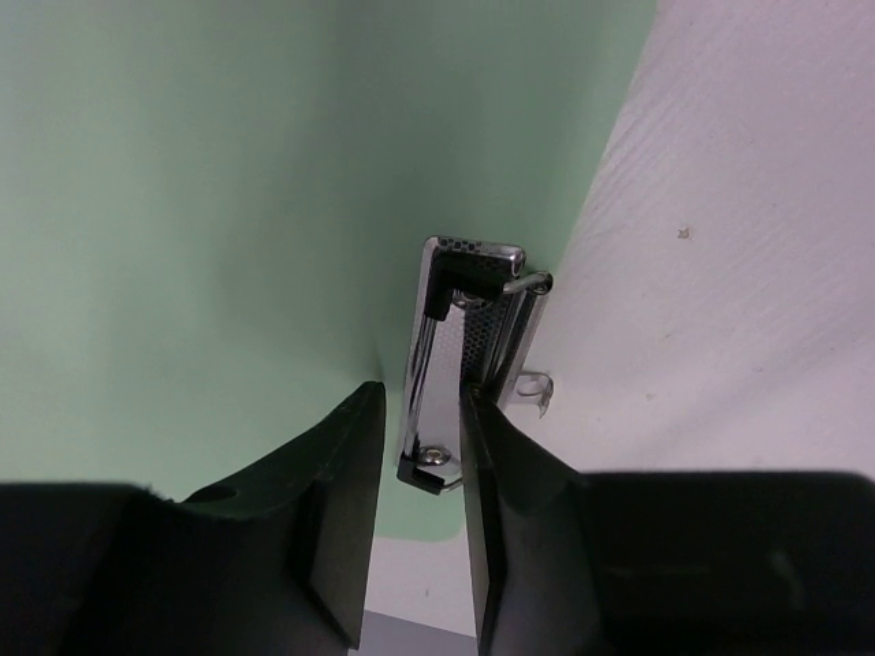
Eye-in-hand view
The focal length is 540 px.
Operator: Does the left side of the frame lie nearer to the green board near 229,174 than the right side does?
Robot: yes
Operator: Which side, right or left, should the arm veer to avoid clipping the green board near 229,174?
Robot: right
